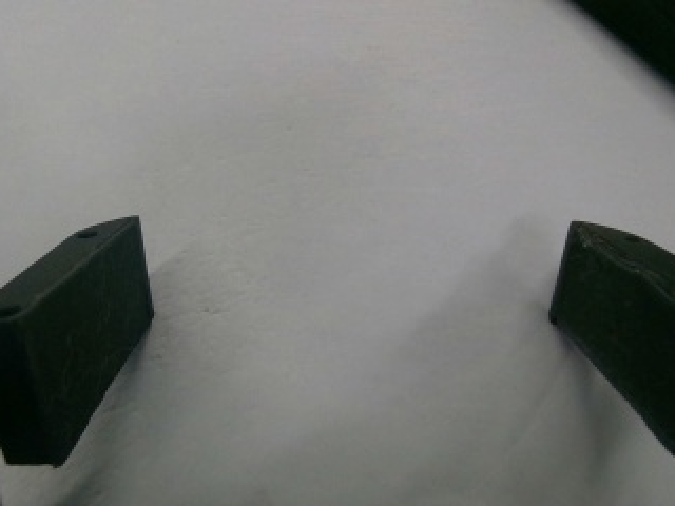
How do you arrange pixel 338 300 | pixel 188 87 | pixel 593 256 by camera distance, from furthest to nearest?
pixel 188 87
pixel 338 300
pixel 593 256

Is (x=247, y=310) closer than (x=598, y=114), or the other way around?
(x=247, y=310)

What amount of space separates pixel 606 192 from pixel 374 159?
6.0 cm

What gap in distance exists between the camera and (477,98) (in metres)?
0.129

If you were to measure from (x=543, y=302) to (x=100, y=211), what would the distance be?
0.105 metres

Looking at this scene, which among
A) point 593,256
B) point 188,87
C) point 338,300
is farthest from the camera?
point 188,87

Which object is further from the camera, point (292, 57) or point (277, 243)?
point (292, 57)

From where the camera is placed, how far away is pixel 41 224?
10.5cm

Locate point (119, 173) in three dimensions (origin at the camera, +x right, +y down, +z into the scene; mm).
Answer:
(-54, -20, 112)

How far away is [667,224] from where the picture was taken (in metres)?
0.115

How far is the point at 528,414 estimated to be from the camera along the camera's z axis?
3.69 inches

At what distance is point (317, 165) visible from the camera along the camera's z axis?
11.6 cm

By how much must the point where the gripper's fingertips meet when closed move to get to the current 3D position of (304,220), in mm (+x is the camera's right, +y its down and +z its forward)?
(-9, -3, 2)

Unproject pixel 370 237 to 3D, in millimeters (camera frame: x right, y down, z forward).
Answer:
(8, -4, 109)

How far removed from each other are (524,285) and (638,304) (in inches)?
1.38

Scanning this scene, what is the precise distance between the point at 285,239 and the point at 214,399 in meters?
0.038

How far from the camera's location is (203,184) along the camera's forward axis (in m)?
0.112

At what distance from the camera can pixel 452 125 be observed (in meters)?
0.124

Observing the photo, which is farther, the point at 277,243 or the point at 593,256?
the point at 277,243

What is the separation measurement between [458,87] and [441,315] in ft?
0.222

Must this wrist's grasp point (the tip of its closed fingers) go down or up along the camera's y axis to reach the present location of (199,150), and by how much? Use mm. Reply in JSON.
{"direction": "up", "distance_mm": 22}

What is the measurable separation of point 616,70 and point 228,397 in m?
0.140

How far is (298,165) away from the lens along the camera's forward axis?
0.116 m

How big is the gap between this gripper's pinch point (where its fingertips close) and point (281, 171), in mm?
23

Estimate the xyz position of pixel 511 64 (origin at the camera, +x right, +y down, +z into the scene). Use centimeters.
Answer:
(5.1, -5.5, 13.5)

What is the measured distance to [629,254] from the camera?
75 millimetres

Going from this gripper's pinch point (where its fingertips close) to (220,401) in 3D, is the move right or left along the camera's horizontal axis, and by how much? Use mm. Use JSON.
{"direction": "left", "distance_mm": 25}
